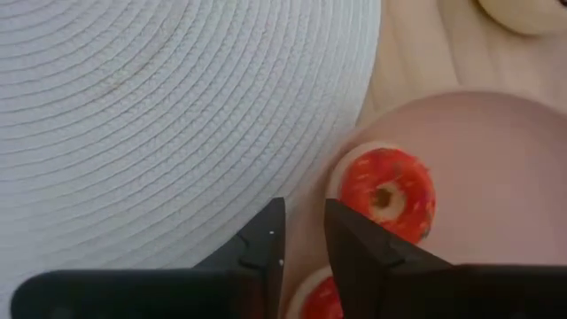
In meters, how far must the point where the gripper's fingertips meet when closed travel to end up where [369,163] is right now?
0.04

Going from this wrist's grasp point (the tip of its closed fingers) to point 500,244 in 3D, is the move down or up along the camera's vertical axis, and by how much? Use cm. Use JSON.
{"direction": "down", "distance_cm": 2.4}

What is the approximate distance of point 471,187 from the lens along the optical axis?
15.0 cm

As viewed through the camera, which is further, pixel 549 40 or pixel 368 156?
pixel 549 40

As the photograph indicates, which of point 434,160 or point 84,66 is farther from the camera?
point 434,160

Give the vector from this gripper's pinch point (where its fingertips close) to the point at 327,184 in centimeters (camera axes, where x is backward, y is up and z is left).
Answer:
(-2.2, 0.8, -1.0)

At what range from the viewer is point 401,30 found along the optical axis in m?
0.16

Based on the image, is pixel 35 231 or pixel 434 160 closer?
pixel 35 231

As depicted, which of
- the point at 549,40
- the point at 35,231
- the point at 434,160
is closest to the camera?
the point at 35,231

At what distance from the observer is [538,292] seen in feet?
0.12

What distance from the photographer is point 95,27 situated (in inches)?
4.97

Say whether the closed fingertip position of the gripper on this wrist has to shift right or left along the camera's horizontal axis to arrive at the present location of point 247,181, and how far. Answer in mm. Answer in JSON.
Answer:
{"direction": "left", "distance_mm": 26}

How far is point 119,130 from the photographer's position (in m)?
0.12

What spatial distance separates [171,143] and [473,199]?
0.15 metres

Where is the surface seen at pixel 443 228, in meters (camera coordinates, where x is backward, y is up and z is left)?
(-0.144, -0.033, -0.081)

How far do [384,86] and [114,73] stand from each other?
0.13 meters

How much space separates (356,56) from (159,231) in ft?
0.41

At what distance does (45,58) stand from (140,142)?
5.2cm

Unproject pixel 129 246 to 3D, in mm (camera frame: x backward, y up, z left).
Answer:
(-118, -35, 63)

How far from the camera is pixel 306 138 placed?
0.453ft

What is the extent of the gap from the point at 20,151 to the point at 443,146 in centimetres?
19.2

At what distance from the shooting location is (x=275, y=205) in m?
0.10

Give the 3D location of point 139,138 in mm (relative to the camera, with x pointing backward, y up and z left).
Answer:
(-125, 10, 62)

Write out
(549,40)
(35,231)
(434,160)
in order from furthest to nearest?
(549,40), (434,160), (35,231)

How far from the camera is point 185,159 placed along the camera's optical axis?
12.7 centimetres

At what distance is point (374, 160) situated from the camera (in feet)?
0.42

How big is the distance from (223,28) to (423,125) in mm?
110
